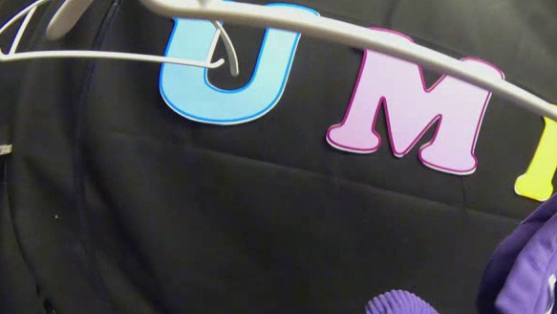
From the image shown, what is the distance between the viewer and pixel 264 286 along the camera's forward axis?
64.6cm

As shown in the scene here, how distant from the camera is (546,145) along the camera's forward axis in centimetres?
52.3

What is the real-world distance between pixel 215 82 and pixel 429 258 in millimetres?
637

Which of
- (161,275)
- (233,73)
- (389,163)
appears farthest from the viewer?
(161,275)

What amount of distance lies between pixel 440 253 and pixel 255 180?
0.453 metres

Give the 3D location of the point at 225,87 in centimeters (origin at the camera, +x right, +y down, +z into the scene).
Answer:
(-11.2, -15.5, 59.6)

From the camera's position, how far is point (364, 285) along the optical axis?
0.614 metres

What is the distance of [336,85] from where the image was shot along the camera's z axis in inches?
22.16

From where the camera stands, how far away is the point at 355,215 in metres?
0.595

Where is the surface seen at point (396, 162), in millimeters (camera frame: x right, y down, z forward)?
(233, 9, 572)

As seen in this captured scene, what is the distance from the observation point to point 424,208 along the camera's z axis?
57.9 centimetres

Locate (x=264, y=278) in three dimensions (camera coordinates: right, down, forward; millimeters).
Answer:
(-47, 300, 642)

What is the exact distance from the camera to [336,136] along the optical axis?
0.575 metres

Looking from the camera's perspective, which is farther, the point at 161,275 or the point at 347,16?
the point at 161,275

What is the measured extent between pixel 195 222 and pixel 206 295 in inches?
8.41

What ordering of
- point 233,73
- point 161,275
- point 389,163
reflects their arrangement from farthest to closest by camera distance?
point 161,275 → point 389,163 → point 233,73

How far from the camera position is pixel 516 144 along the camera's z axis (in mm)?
538

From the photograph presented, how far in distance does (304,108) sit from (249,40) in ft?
0.644

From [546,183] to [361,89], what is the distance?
537 mm

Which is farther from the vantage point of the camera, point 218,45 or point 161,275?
point 161,275

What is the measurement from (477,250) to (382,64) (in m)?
0.531

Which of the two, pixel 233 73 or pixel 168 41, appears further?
pixel 168 41

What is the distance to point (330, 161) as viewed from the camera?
58.4 cm
